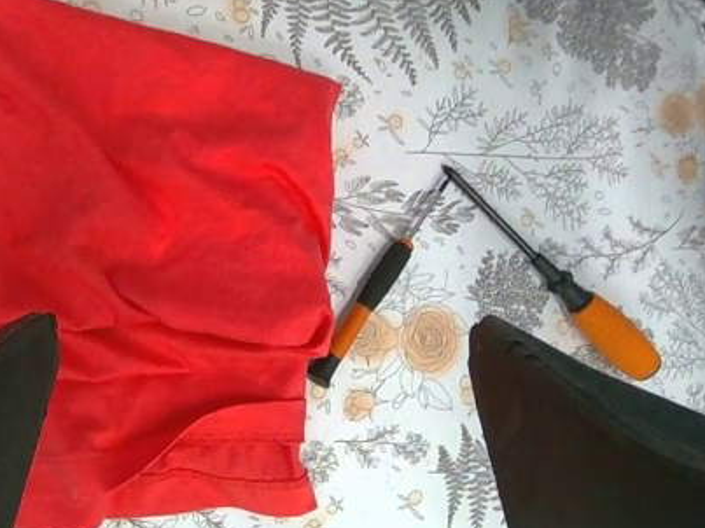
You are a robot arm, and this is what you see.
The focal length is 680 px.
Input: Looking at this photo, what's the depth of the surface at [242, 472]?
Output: 33.6 cm
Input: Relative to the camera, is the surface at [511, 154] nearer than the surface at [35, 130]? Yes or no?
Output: No
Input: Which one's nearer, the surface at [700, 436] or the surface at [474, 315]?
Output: The surface at [700, 436]
